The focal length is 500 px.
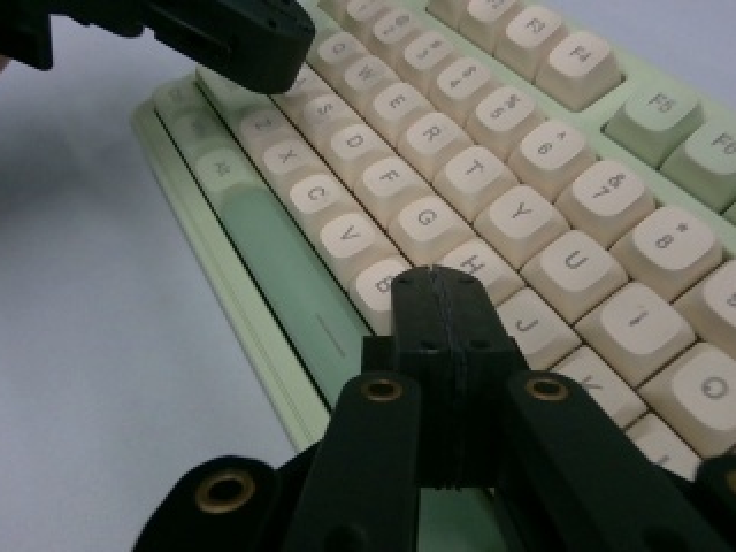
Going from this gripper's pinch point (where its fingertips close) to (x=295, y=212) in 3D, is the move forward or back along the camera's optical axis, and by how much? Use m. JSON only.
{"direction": "forward", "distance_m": 0.033}

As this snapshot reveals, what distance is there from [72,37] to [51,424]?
0.742ft

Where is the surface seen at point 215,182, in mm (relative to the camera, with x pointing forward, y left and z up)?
(158, 48, 29)

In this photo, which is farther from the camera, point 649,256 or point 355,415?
point 649,256

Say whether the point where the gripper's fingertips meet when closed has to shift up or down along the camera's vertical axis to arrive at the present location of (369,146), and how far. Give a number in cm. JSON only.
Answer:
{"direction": "up", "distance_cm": 4.5}

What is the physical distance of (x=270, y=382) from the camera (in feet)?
0.413

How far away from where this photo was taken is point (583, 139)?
0.417 ft

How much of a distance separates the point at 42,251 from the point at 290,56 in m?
0.130

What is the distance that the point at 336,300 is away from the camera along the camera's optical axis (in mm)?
127

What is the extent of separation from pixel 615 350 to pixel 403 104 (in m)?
0.095

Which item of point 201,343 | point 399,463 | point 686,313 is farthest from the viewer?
point 201,343

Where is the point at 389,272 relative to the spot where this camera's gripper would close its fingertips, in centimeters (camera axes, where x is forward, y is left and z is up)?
(1.4, 0.8, 0.7)

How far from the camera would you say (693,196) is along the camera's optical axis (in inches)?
4.69

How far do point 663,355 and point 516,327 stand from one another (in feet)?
0.099

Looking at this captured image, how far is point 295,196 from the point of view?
14.6 centimetres

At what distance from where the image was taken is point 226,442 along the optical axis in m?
0.142

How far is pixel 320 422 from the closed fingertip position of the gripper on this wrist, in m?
0.036

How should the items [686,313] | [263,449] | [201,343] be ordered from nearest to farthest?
[686,313] < [263,449] < [201,343]

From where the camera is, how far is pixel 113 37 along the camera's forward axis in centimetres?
27.3

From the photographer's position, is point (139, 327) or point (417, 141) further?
point (139, 327)

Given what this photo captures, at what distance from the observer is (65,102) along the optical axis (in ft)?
0.816

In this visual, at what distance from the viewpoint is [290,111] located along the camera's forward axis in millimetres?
168

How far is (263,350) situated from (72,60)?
0.758ft

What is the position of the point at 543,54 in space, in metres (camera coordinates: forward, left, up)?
(0.146, -0.053, 0.066)

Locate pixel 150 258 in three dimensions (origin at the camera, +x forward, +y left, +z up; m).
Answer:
(0.184, 0.078, 0.006)

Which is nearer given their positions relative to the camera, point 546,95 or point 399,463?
point 399,463
